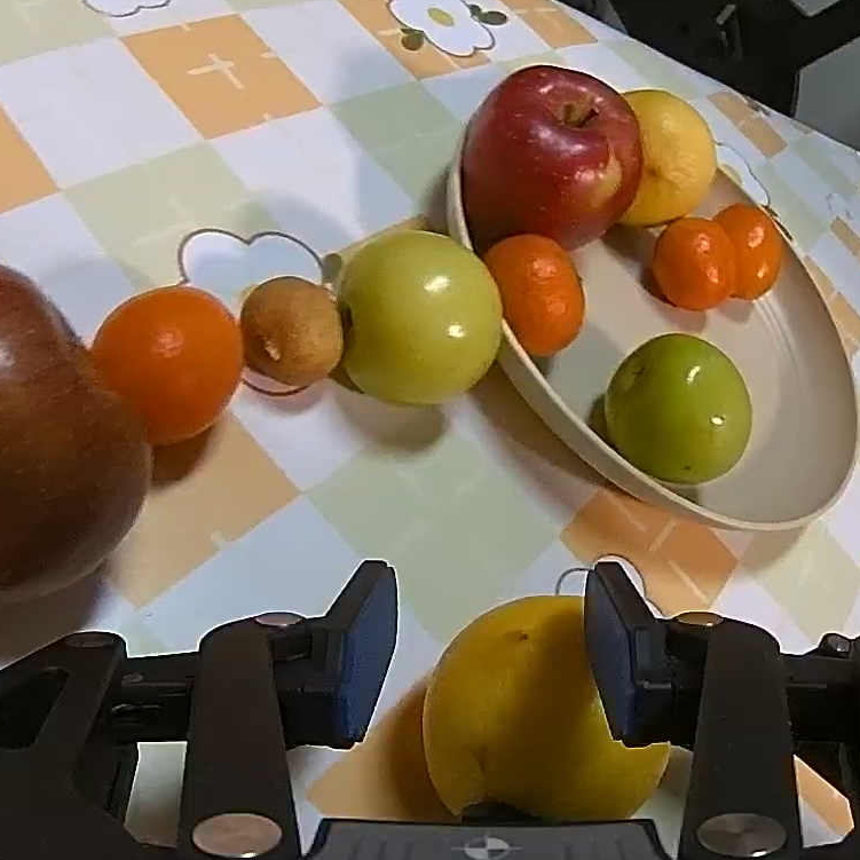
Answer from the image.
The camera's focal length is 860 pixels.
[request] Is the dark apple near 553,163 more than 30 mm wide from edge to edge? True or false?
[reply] true
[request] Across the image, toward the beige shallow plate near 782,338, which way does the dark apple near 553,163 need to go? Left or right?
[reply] right
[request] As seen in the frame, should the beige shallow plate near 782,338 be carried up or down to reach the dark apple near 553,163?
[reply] up
